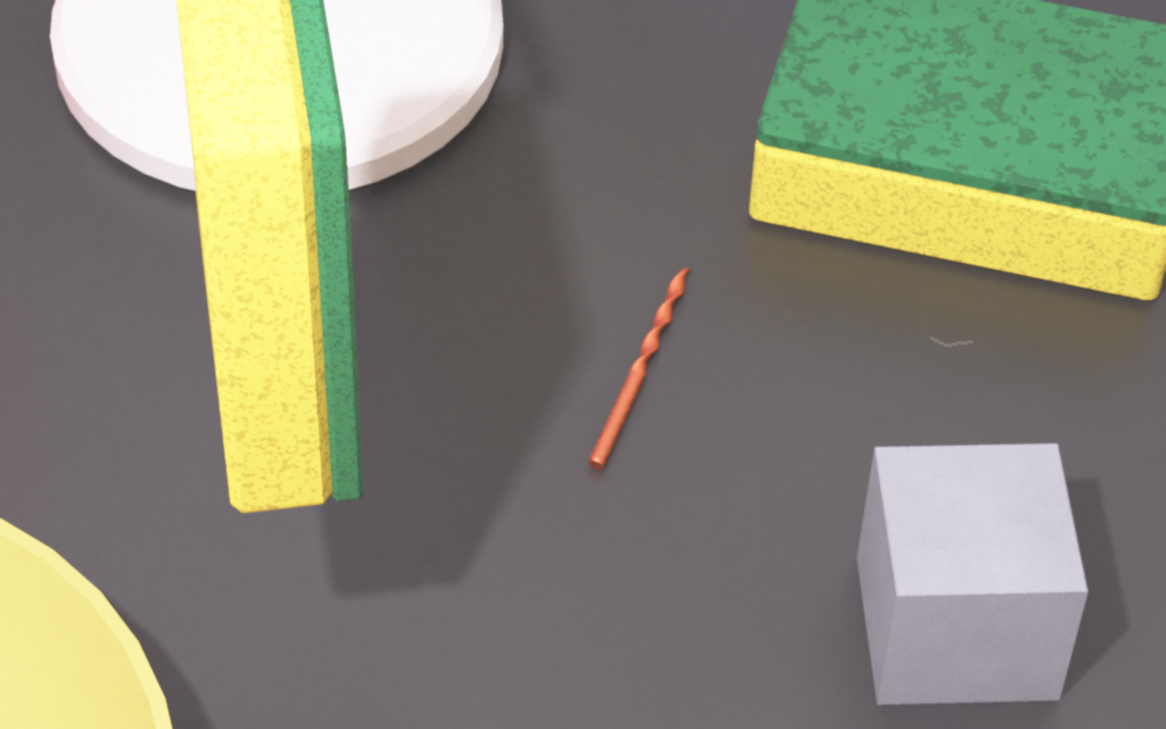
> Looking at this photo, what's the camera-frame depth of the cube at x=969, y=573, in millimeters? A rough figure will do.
Roughly 609 millimeters from the viewpoint.
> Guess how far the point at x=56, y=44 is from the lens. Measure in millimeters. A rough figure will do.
751 millimeters from the camera.
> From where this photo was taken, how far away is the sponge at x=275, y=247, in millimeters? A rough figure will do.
Roughly 502 millimeters.
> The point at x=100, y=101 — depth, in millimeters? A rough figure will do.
Estimated at 735 millimeters.
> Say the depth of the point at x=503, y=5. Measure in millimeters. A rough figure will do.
I'd say 784 millimeters.
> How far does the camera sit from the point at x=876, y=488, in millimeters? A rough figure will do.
Approximately 630 millimeters.
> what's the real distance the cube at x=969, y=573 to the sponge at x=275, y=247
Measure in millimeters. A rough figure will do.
It comes to 184 millimeters.
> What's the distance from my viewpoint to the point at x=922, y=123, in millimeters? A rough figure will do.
Its depth is about 710 millimeters.
